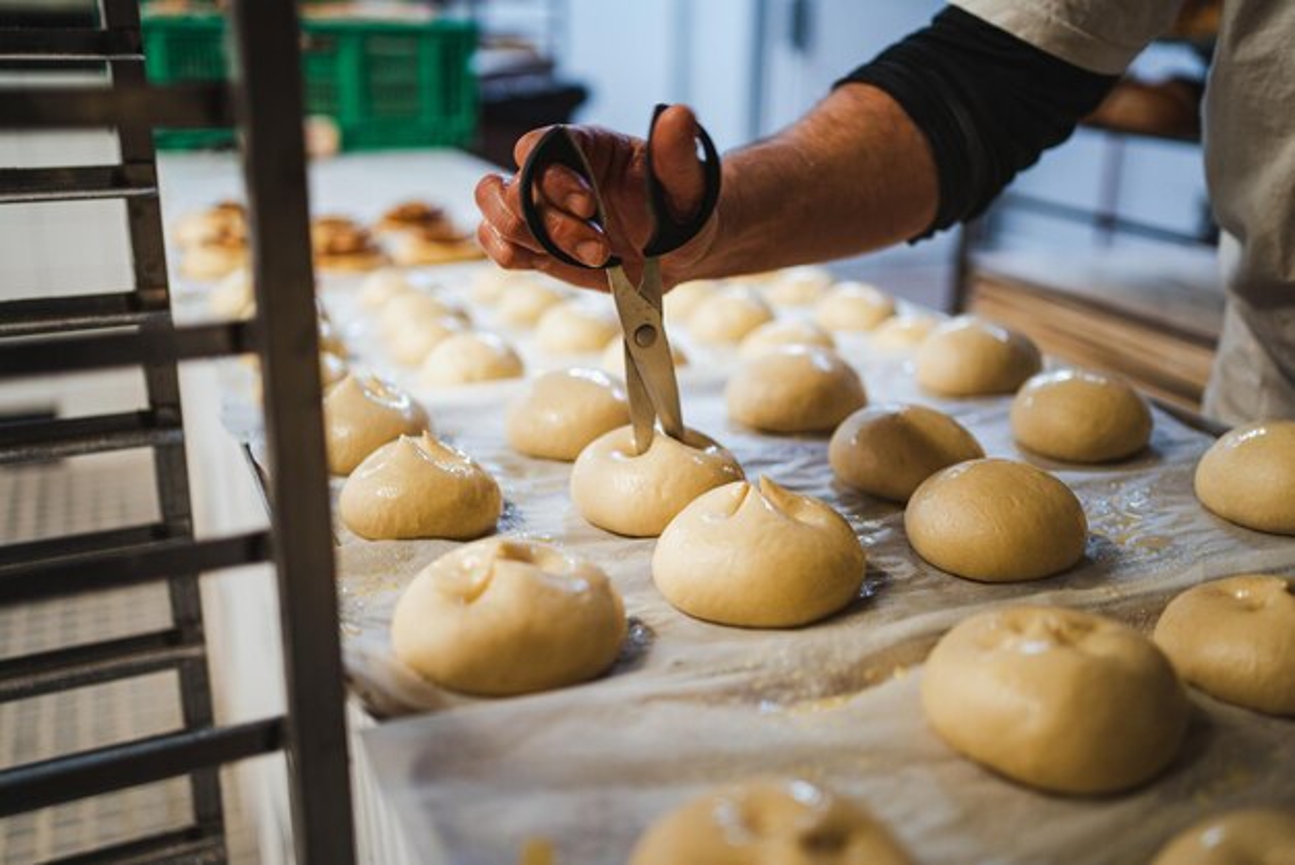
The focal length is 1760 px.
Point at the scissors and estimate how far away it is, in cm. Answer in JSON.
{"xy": [631, 296], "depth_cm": 98.2}
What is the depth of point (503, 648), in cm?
83.7
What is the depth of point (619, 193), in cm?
103.1
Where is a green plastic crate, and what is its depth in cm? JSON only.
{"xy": [342, 75], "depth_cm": 259.4}
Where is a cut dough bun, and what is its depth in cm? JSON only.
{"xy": [1056, 698], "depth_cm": 79.0}
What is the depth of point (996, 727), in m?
0.790
